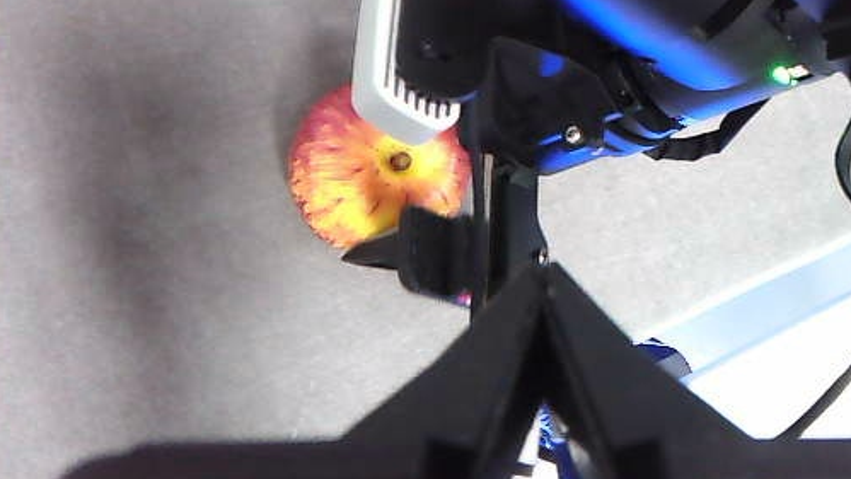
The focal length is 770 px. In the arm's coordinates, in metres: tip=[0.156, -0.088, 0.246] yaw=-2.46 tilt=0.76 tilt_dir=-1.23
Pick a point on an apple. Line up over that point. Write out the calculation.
Apple: pixel (355, 174)
Where the gripper would land: (380, 383)
Offset right in the picture ≈ -0.021 m
Offset up in the picture ≈ 0.075 m
Picture right, in the arm's axes = (cos(yaw), sin(yaw)) = (cos(-2.46), sin(-2.46)) = (-0.777, -0.630)
Picture up, in the arm's axes = (-sin(yaw), cos(yaw)) = (0.630, -0.777)
Move = offset right * picture right + offset up * picture up = -0.021 * (-0.777, -0.630) + 0.075 * (0.630, -0.777) = (0.064, -0.045) m
Target = tip + move = (0.156, -0.088) + (0.064, -0.045) = (0.220, -0.133) m
Distance to move = sqrt(0.064^2 + (-0.045)^2) = 0.078 m
Already lined up (within 0.02 m)? 0.078 >= 0.02, so no
